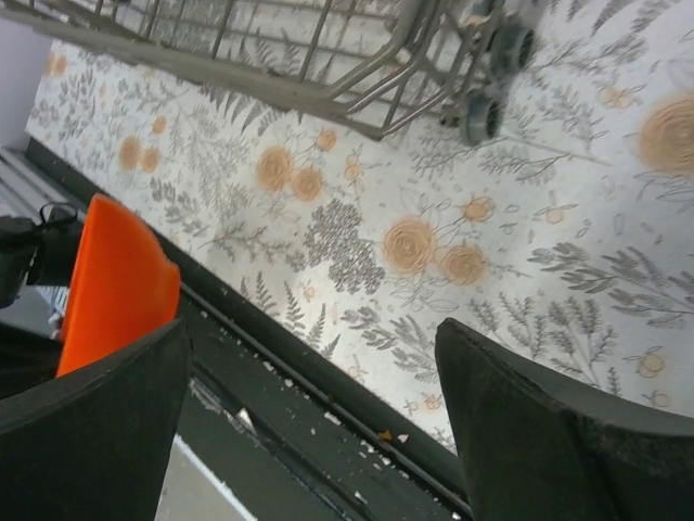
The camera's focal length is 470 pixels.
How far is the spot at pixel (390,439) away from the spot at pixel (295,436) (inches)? Roughly 3.3 in.
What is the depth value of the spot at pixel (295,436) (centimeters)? Its depth is about 38.0 cm.
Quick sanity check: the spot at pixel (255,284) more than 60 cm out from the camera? Nope.
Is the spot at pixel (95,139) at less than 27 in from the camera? Yep.
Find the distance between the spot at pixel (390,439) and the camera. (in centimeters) Around 34.7 cm.
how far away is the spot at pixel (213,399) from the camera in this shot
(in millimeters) I'd estimate 422 mm.
